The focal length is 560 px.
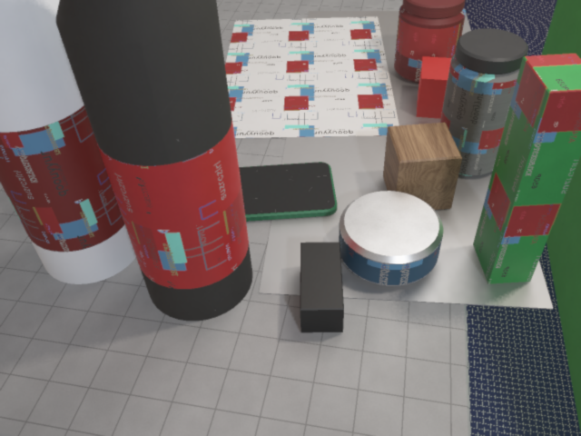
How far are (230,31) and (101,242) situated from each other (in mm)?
464

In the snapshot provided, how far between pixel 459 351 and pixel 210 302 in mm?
189

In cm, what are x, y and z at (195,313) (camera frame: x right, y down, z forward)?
(-7.3, 7.4, 43.2)

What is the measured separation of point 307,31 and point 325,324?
1.675 ft

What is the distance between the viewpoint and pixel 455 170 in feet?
1.590

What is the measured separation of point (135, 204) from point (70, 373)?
0.480 ft

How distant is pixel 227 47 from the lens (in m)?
0.770

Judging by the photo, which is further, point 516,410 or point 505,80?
point 516,410

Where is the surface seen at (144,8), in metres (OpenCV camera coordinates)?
(-0.072, -0.103, 0.276)

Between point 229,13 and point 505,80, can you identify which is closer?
point 505,80

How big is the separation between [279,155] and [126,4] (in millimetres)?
325

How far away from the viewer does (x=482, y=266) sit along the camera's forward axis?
463 mm

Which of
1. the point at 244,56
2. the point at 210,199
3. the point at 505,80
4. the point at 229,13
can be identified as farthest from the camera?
the point at 229,13

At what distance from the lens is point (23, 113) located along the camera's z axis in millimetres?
357

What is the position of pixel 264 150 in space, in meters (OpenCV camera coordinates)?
(-0.028, -0.072, 0.597)

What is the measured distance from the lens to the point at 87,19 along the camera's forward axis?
0.914ft

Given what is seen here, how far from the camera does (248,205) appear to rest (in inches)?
20.49

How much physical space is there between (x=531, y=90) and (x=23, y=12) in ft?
1.019

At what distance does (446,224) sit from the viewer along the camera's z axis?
0.503 m

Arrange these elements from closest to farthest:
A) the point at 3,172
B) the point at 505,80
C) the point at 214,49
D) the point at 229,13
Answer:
the point at 214,49 < the point at 3,172 < the point at 505,80 < the point at 229,13

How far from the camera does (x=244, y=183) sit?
544 mm

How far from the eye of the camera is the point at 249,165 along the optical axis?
22.78 inches

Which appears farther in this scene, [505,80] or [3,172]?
[505,80]
